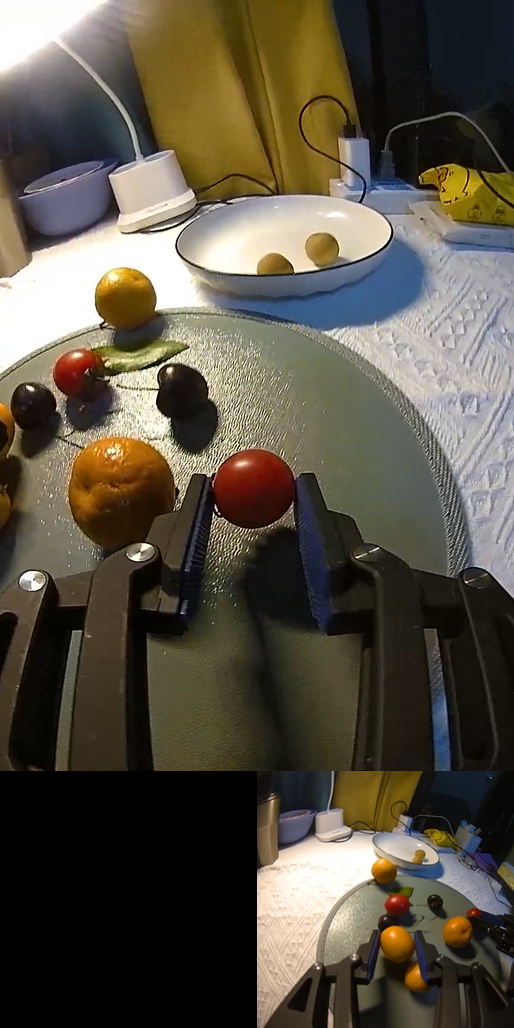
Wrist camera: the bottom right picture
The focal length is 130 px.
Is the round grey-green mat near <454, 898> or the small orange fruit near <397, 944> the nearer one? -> The small orange fruit is closest.
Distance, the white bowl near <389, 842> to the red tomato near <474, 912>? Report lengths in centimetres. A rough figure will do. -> I'd say 28 centimetres.
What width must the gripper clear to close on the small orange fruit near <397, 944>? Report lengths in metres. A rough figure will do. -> 0.03 metres
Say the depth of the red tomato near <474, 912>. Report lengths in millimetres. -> 179 millimetres or so.
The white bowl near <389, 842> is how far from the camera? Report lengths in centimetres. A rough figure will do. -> It's roughly 33 centimetres from the lens.
